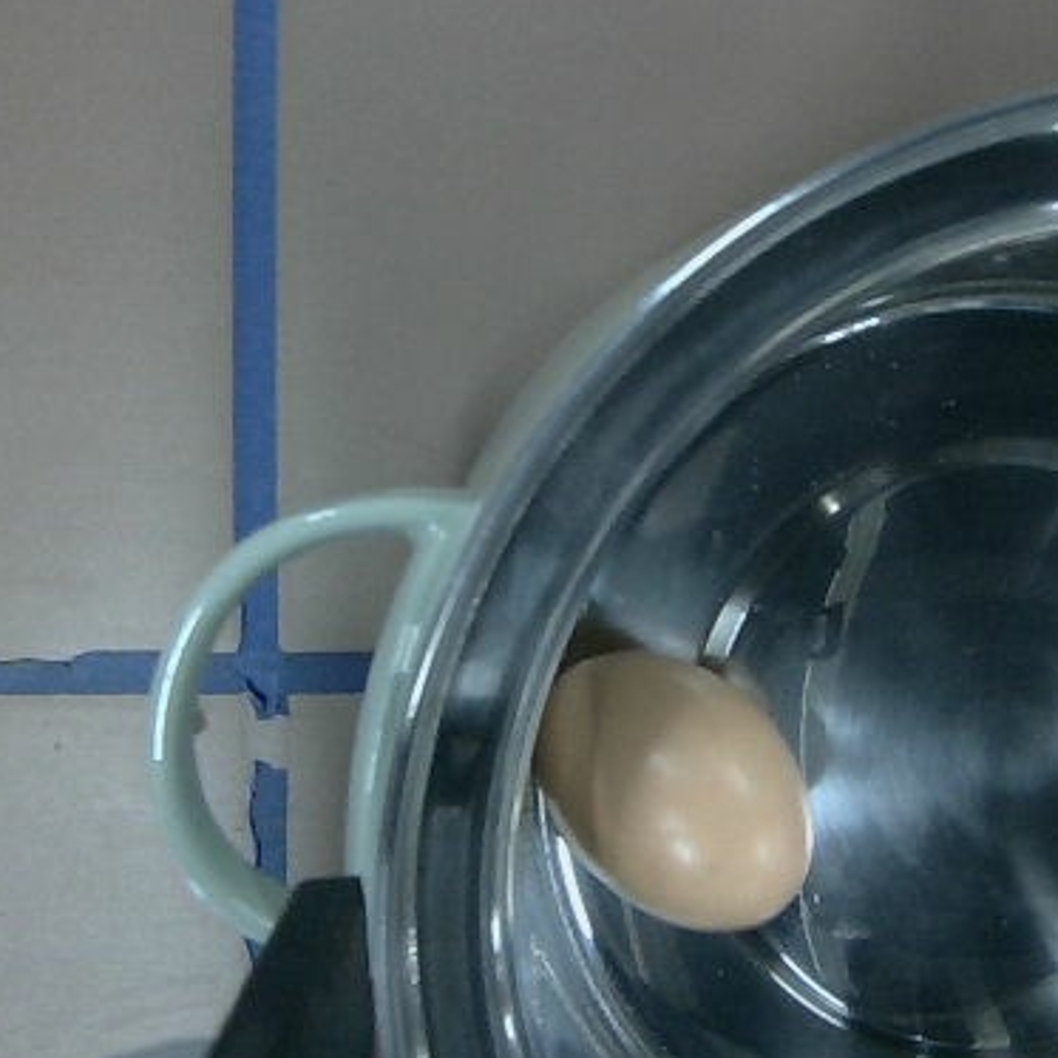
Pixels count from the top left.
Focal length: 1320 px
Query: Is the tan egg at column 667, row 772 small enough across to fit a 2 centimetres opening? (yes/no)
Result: no
